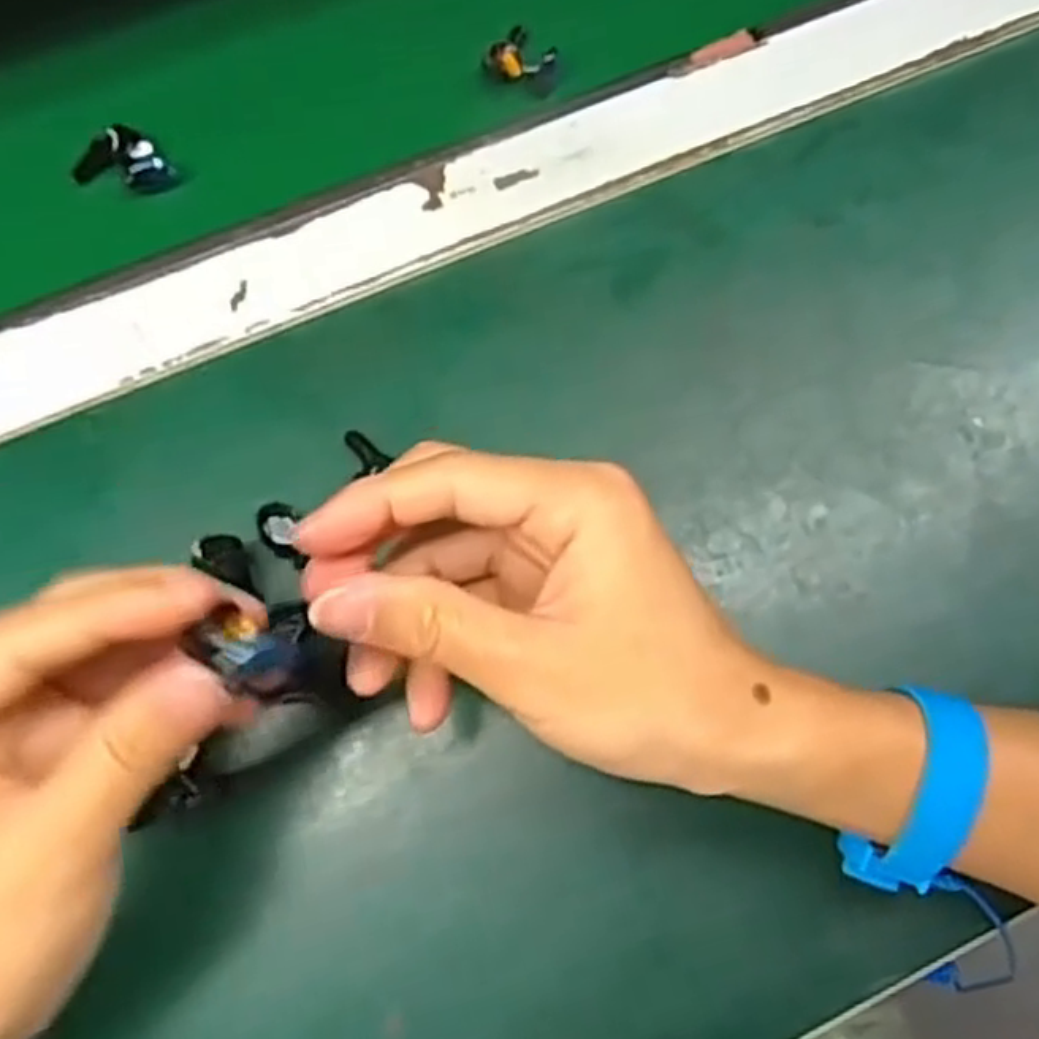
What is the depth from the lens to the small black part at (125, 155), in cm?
40.7
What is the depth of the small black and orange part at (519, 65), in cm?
42.5
